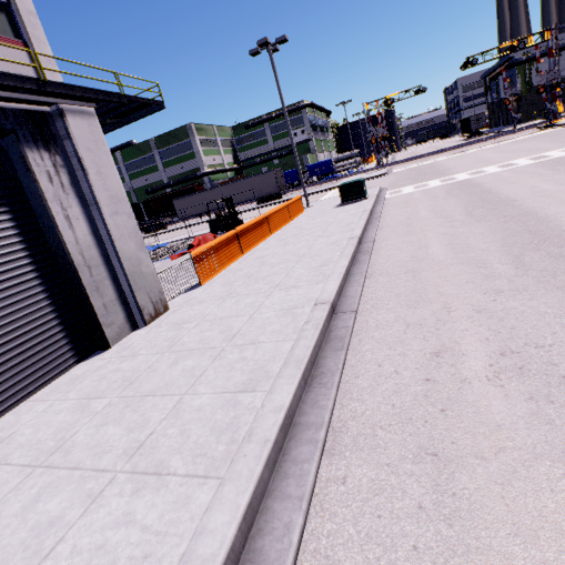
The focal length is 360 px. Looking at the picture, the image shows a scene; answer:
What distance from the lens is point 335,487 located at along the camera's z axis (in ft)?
10.2

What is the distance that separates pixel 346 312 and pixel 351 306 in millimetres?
230

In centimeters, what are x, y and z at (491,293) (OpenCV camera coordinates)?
(330, 17, 572)

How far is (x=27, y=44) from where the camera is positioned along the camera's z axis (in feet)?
49.6

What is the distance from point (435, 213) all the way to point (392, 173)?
2477cm

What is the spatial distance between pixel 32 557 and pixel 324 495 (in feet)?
8.03

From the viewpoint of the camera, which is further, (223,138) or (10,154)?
(223,138)

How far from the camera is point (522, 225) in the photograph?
8539 millimetres

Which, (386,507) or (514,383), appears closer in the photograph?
(386,507)

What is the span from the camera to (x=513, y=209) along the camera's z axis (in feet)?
33.4

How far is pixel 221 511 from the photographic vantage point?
9.29 ft

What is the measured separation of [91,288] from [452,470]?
6.86m

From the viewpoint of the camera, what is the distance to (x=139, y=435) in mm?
4128

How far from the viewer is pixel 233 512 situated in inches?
110

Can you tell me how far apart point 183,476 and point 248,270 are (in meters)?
7.74

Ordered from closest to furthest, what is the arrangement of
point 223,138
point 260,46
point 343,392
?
point 343,392 → point 260,46 → point 223,138

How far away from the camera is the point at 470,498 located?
2721mm

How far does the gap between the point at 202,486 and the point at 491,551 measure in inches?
86.5

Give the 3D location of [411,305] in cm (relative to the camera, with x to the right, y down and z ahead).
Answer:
(217, 39, 607)

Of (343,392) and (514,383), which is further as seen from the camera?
(343,392)

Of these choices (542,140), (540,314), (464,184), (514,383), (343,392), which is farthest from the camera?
(542,140)

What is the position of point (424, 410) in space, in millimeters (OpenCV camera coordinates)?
(1449, 1302, 3703)

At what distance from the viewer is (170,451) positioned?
3.72 m
